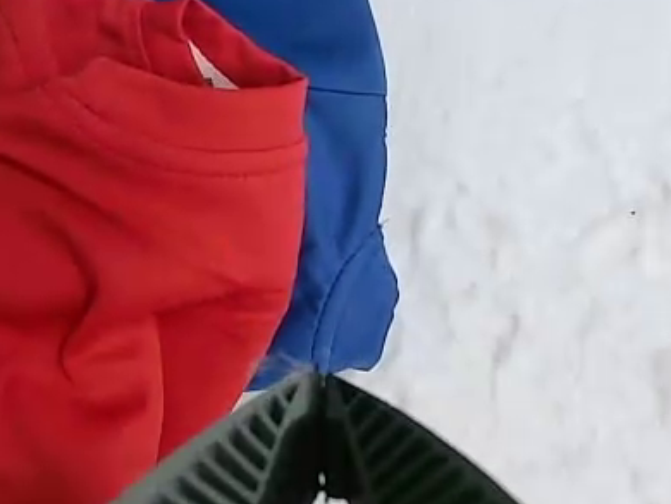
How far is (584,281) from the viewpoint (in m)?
0.285

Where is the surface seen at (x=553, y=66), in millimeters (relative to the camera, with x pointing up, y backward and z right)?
(70, -290, 82)

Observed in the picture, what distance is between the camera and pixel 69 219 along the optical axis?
0.233 meters

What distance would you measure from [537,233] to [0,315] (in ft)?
0.604

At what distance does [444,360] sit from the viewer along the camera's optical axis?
29.0 centimetres

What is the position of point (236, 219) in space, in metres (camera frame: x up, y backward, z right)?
(0.010, -0.242, -0.031)

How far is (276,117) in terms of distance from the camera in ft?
0.795

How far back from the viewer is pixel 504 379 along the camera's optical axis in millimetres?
287

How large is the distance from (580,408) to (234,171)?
0.153m

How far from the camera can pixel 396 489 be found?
10.3 centimetres

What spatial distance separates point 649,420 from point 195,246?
0.174 metres

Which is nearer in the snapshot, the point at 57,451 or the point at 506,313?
the point at 57,451

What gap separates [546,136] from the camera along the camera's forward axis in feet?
0.949

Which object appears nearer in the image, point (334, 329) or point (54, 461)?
point (54, 461)

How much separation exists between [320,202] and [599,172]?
10.6 cm

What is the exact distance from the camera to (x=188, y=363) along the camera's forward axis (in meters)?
0.262

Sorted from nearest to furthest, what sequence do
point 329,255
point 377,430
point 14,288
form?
point 377,430
point 14,288
point 329,255

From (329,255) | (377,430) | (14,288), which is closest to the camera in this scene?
(377,430)

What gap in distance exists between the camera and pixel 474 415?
0.944 ft

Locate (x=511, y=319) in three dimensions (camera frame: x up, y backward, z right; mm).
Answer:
(-25, -287, 66)

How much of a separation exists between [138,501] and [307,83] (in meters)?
0.178

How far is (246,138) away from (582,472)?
0.558ft

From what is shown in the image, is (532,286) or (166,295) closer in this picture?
(166,295)
